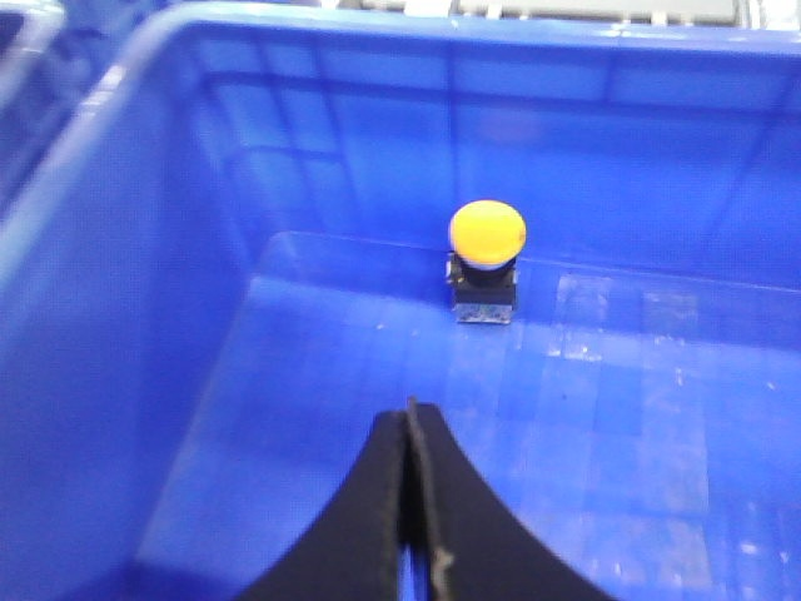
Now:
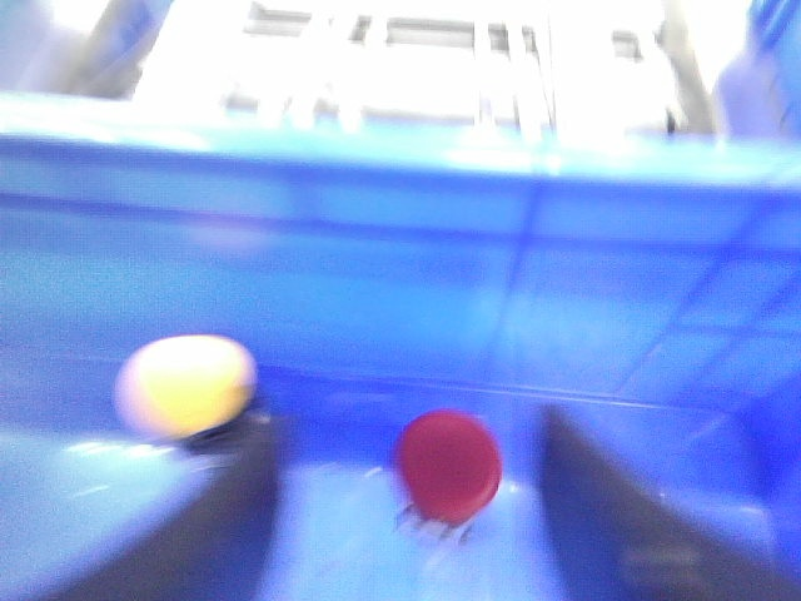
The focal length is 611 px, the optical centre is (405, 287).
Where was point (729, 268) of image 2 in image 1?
out of view
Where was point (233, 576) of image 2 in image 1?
on the gripper
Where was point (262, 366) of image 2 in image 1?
hidden
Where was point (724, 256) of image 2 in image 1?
out of view
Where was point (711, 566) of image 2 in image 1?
on the gripper
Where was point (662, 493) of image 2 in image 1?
on the gripper
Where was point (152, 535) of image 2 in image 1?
on the gripper
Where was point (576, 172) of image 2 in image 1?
out of view
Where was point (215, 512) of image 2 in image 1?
on the gripper
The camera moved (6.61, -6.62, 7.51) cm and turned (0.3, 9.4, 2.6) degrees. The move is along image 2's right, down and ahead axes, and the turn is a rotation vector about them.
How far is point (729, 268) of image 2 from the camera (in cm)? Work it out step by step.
Same point in image 1: out of view, so can't triangulate
Depth ~ 19.1 cm
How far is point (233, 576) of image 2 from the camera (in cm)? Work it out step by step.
Same point in image 1: it moves with the camera, so can't triangulate
Depth ~ 10.7 cm
